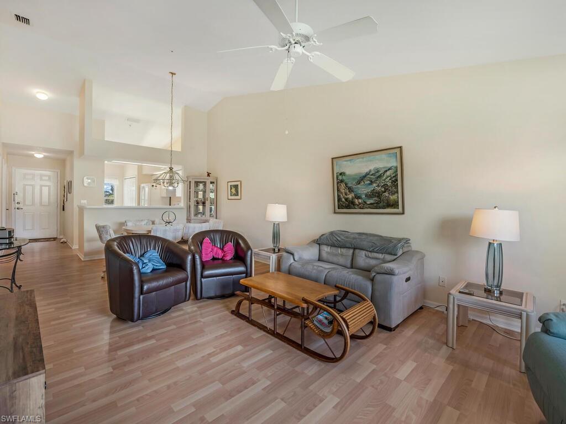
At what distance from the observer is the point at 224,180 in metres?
6.34

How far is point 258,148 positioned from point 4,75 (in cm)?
467

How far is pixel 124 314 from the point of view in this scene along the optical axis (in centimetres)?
268

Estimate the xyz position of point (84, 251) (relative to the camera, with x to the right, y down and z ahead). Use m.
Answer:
(-4.01, 0.80, 5.38)

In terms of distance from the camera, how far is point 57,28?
3.48m

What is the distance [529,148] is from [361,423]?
9.54ft

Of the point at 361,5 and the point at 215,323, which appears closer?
the point at 361,5

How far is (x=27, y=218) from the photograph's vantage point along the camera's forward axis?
7.43 m

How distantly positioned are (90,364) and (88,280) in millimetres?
2554

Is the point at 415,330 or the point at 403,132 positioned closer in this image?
the point at 415,330

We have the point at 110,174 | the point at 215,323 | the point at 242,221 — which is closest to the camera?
the point at 215,323

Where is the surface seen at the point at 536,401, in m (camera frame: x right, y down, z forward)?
(1.42, 1.06, 1.49)

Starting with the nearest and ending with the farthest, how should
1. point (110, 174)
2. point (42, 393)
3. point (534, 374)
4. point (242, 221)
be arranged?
point (42, 393)
point (534, 374)
point (242, 221)
point (110, 174)

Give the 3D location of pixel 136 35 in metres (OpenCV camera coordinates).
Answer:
(-1.92, -2.31, 3.48)

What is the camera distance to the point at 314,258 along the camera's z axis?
3779mm

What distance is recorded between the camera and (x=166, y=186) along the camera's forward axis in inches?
214

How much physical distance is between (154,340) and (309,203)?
296 centimetres

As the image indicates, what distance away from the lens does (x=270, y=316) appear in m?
2.94

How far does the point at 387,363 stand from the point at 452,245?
5.56ft

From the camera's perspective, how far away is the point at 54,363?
201cm

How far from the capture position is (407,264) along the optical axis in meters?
2.77

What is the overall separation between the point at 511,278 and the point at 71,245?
8.82 m

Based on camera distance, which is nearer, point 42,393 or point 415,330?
point 42,393
